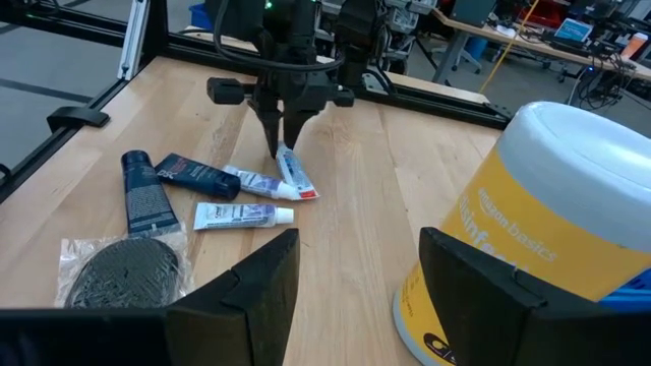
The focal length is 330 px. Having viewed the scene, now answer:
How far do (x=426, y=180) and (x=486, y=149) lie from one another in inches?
8.10

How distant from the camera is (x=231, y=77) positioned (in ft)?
1.97

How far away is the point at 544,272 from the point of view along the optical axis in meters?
0.19

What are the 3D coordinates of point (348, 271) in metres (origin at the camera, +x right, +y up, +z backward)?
(0.021, -0.090, -0.339)

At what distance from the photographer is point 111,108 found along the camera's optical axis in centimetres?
44.7

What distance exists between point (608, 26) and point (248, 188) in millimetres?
3387

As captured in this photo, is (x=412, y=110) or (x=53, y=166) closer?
(x=53, y=166)

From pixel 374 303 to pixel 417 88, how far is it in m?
0.54

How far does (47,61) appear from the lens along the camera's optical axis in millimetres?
1970

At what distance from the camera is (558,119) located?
19.4 cm

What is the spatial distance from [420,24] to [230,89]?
6.630 ft

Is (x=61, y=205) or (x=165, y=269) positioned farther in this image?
(x=61, y=205)

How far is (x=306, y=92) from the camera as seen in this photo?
0.36m

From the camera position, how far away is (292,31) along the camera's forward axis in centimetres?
34.0

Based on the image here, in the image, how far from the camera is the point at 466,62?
3.65 meters

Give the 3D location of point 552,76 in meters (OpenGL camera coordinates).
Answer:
(2.948, 1.404, -4.266)

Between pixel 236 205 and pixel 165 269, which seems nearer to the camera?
pixel 165 269
